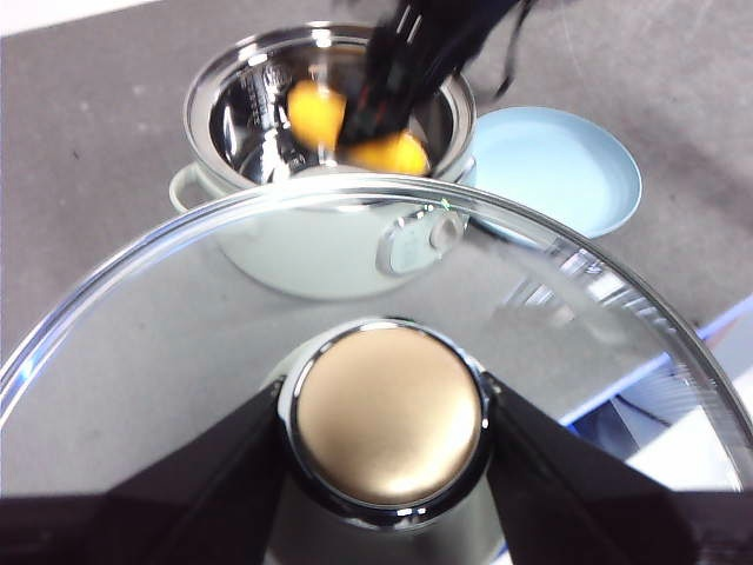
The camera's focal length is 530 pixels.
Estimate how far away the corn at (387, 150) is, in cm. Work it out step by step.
Actual size ≈ 6.8 cm
Endpoints: (353, 147), (425, 154)
Apparent size = sqrt((425 - 353)^2 + (154 - 147)^2) = 72 px
Depth = focal length * actual size / apparent size = 530 * 6.8 / 72 = 50.1 cm
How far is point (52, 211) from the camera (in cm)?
54.8
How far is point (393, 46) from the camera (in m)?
0.40
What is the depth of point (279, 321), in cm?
47.8
